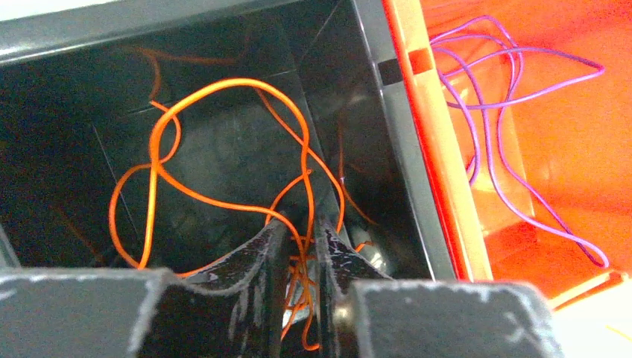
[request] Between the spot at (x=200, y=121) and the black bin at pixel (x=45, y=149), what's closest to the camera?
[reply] The black bin at pixel (x=45, y=149).
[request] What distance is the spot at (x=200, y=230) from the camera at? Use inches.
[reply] 6.1 inches.
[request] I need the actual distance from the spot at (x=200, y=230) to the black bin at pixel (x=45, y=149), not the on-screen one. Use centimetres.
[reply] 7.1 centimetres.
